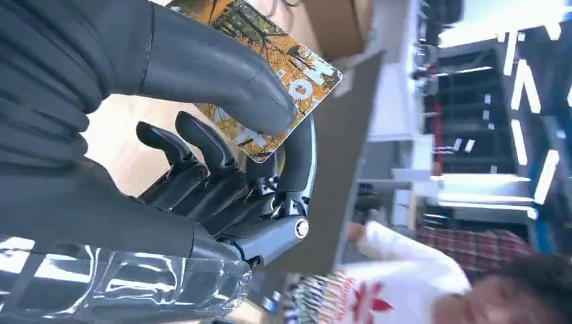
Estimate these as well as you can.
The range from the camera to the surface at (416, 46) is 24.3 in.
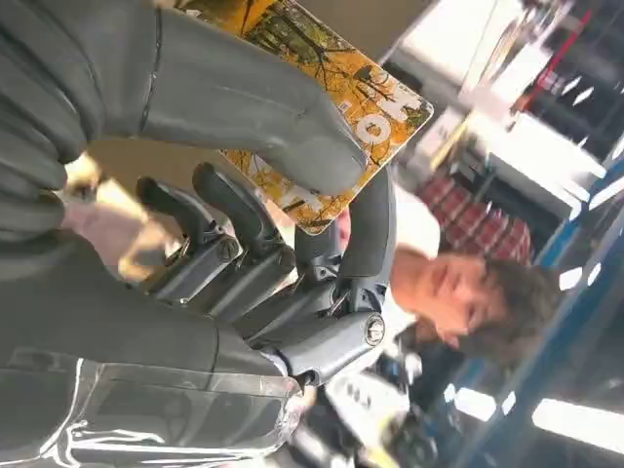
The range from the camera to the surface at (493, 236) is 75.3 in.
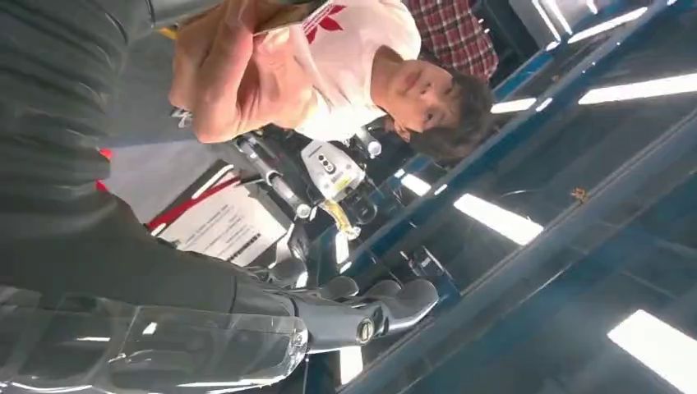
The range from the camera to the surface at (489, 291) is 89.7 in.
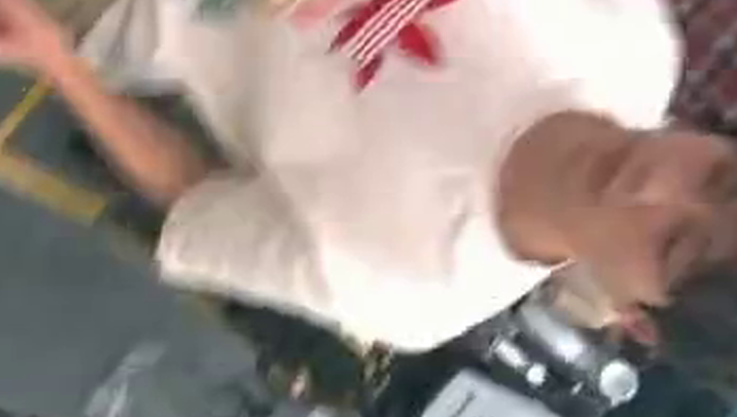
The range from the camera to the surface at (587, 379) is 77.3 in.
